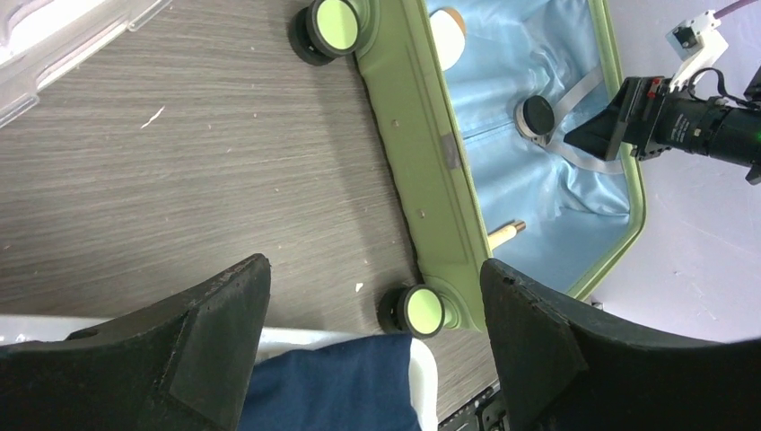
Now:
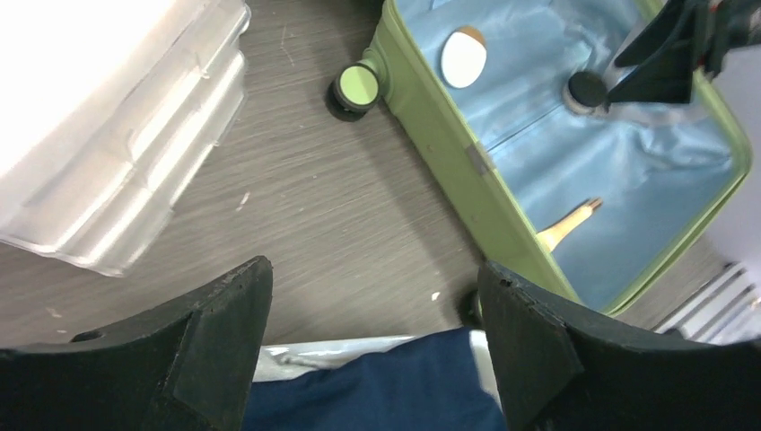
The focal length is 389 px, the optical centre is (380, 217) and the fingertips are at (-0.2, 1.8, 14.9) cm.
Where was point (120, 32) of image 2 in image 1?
out of view
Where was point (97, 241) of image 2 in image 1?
out of view
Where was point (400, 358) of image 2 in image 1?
[333, 361]
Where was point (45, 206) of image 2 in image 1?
out of view
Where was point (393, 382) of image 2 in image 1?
[320, 388]
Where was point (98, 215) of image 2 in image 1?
out of view
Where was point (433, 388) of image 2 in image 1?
[362, 400]
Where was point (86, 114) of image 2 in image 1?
out of view
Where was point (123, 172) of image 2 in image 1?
out of view
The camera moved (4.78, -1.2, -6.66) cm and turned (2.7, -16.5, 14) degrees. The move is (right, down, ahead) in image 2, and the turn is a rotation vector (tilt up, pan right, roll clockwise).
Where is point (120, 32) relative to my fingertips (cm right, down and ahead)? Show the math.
In image 1: out of view, so can't triangulate
Depth: about 19.5 cm
Right of the camera: about -13.2 cm
Down from the camera: about -9.4 cm
From the fingertips = (right, down, depth) - fingertips = (-13.2, -9.4, 19.5) - (-0.2, 1.8, 14.9) = (-13.0, -11.2, 4.6) cm
Would the fingertips close on that exact spot? no
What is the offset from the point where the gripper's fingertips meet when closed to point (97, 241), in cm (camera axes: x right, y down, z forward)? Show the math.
In image 1: out of view, so can't triangulate
Depth: about 28.5 cm
Right of the camera: about -21.0 cm
Down from the camera: about 1.8 cm
From the fingertips = (right, down, depth) - fingertips = (-21.0, 1.8, 28.5) - (-0.2, 1.8, 14.9) = (-20.8, 0.0, 13.6) cm
Would the fingertips close on that exact spot? no
